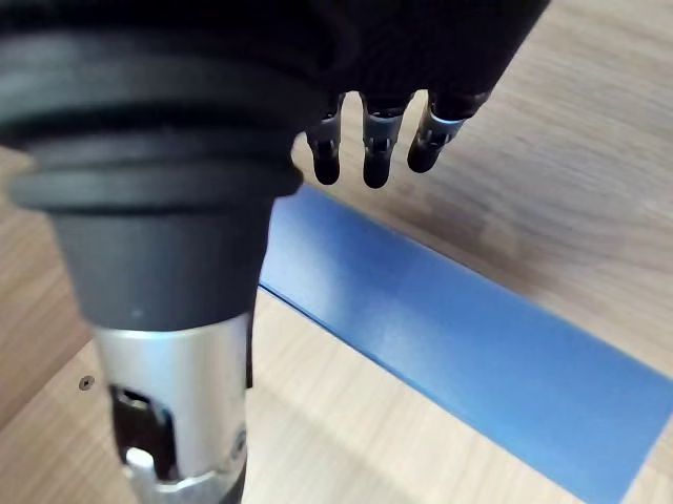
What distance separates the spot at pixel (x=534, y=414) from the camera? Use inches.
4.6 in

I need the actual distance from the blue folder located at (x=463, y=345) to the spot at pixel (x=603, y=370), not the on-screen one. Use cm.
5.1 cm

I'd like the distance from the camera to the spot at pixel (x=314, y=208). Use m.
0.163 m

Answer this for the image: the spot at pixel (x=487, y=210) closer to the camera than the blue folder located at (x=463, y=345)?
no

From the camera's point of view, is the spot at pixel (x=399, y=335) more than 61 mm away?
yes

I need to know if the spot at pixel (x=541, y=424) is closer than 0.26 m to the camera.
yes

